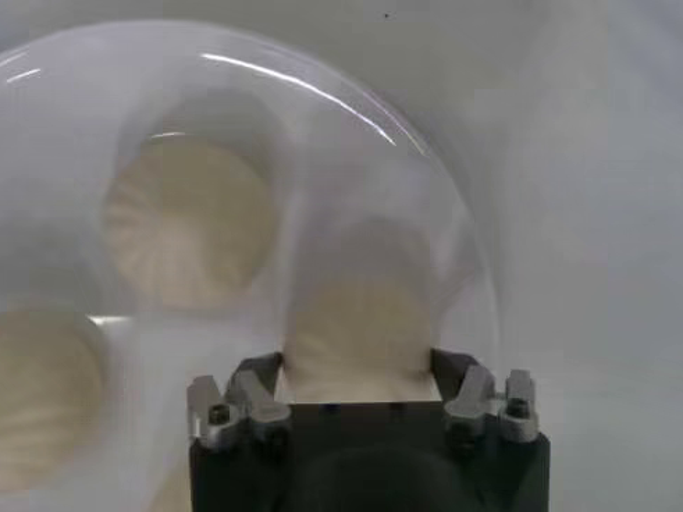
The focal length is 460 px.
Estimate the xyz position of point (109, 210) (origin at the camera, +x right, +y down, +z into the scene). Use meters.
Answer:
(-0.123, -0.024, 0.244)

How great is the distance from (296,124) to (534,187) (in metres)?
0.144

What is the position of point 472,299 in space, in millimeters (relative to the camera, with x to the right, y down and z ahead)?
(73, 25, 258)

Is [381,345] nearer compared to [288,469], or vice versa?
[288,469]

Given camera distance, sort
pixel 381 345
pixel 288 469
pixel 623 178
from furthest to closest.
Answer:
pixel 623 178 > pixel 381 345 > pixel 288 469

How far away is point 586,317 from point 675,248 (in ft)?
0.243

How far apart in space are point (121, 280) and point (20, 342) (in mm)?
61

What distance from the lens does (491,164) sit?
0.268m

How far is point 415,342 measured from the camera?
0.807 feet

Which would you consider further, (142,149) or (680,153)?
(680,153)

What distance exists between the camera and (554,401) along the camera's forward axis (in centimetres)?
27.7

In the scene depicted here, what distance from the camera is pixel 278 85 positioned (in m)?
0.237

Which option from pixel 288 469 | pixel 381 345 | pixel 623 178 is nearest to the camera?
pixel 288 469

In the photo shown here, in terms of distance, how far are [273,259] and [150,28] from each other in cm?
12.9

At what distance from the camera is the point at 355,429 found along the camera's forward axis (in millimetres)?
151

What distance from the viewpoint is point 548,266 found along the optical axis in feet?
0.900

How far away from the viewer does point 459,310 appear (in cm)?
25.6

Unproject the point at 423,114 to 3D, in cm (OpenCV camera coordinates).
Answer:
(4.7, -8.0, 26.2)

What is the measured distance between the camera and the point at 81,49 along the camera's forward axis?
21.5 centimetres

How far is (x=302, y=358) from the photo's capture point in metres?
0.240

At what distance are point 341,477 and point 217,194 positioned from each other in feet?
0.555

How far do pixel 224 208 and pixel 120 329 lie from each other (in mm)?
91

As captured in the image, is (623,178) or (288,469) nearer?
(288,469)
